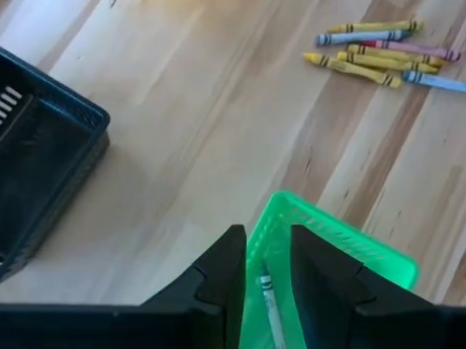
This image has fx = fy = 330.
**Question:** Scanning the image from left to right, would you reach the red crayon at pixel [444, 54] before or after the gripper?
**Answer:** after

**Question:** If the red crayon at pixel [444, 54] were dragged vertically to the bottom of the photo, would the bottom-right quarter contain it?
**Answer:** yes

